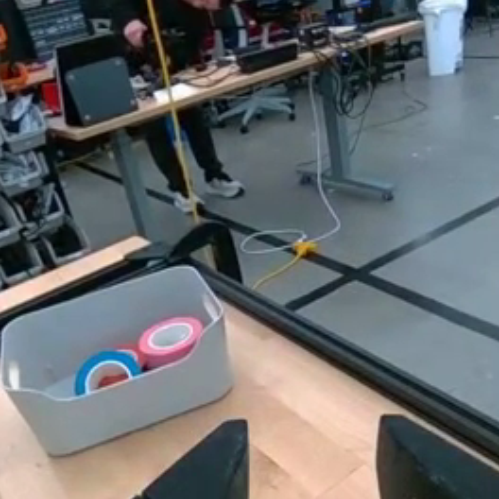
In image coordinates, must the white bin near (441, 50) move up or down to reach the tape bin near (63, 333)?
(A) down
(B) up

(A) down

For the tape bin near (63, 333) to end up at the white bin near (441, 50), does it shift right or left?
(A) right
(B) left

(A) right

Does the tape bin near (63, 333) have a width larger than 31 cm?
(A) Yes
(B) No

(B) No

